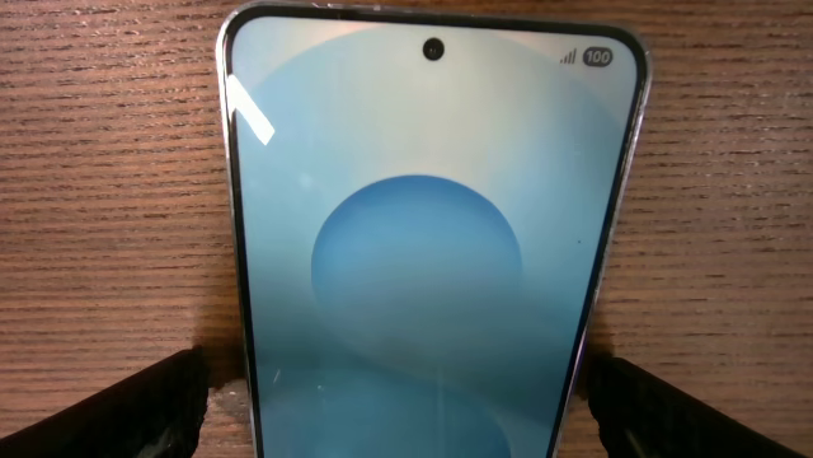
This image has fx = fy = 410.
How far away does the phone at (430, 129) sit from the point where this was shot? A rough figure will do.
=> Approximately 0.07 m.
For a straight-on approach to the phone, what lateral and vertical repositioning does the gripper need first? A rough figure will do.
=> 0.00 m to the right; 0.06 m up.
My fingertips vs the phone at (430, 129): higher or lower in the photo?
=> Lower.
